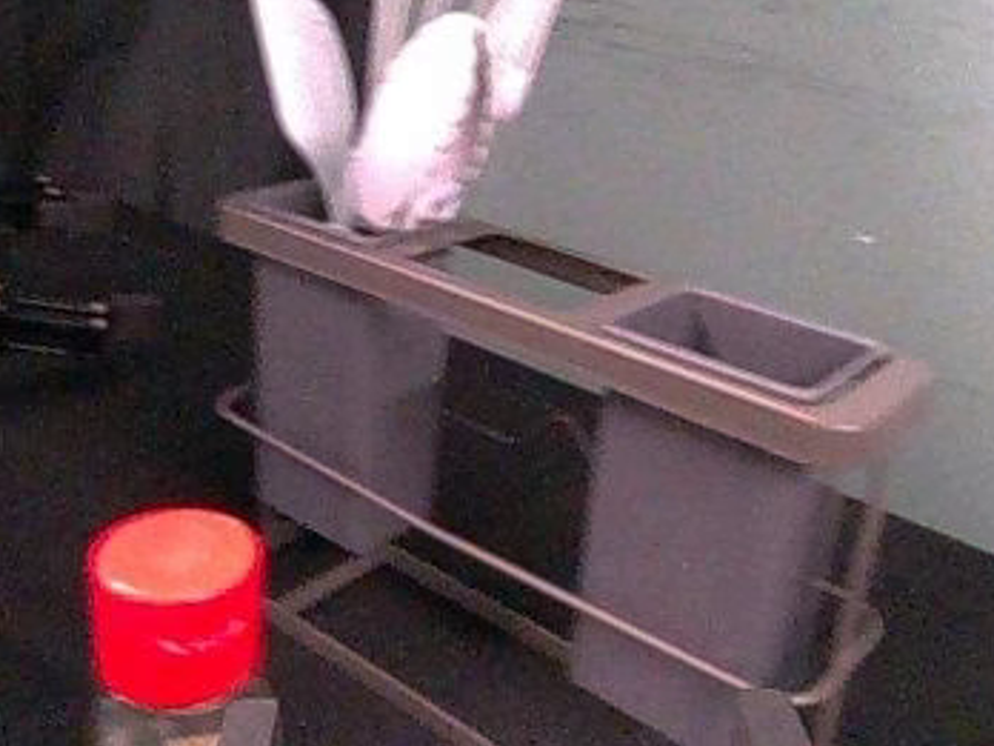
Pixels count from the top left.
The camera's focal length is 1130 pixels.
Question: how wide the red cap at (175, 573) is? Reply in plain English.
Answer: The true width of the red cap at (175, 573) is 1.1 inches.

